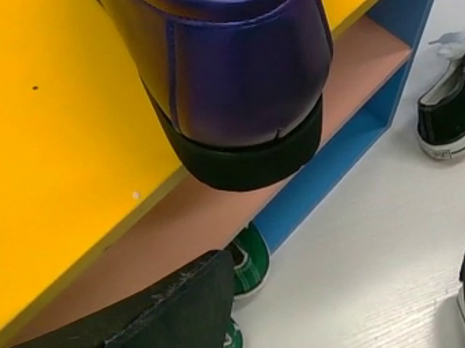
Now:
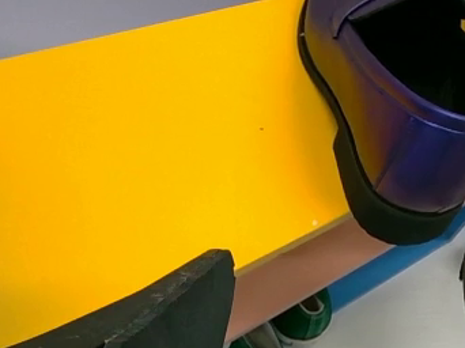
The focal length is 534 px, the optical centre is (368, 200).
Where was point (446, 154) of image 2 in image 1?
[244, 59]
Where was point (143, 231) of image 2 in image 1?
out of view
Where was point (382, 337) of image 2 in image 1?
[337, 258]
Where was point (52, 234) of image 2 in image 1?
out of view
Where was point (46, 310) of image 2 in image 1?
out of view
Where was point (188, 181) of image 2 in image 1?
out of view
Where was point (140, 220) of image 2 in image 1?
out of view
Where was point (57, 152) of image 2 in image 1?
out of view
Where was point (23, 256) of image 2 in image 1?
out of view
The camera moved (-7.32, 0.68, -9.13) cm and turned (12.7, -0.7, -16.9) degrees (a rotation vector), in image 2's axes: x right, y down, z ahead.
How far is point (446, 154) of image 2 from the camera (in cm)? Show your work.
In image 1: (244, 59)
Lens distortion: small
Corrected for the turn = (244, 59) rotated by (-12.7, 0.7, 16.9) degrees = (283, 152)
Parallax in x = 283 - 446 = -163 px
Pixels from centre = 283 - 368 = -85 px
Depth = (focal length * move right - pixels from centre * move ahead) / parallax = (534 * (-7.32) - (-85) * (-9.13)) / (-163) = (-3908.88 - 776.05) / (-163) = -4684.93 / (-163) = 28.7 cm
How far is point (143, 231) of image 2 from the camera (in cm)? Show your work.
In image 1: out of view, so can't triangulate
Depth by eye: about 30.0 cm
